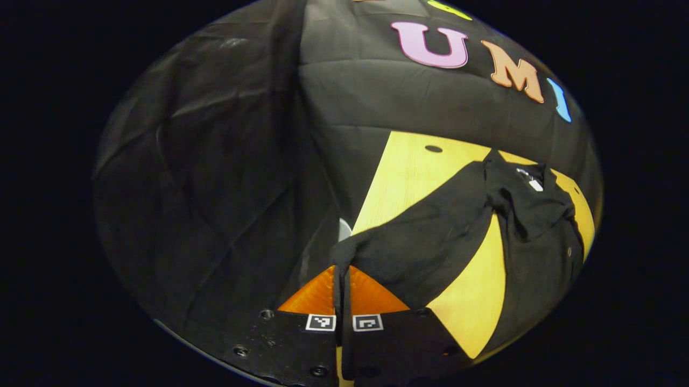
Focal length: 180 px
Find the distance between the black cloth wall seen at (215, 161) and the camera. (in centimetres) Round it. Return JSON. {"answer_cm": 30}
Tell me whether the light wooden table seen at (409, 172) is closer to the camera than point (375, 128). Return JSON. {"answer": true}
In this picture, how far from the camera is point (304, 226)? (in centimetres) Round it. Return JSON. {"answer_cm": 75}
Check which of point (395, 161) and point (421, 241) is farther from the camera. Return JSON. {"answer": "point (395, 161)"}
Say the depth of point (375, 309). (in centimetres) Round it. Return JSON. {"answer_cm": 8}
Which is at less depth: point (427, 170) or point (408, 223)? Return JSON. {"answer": "point (408, 223)"}
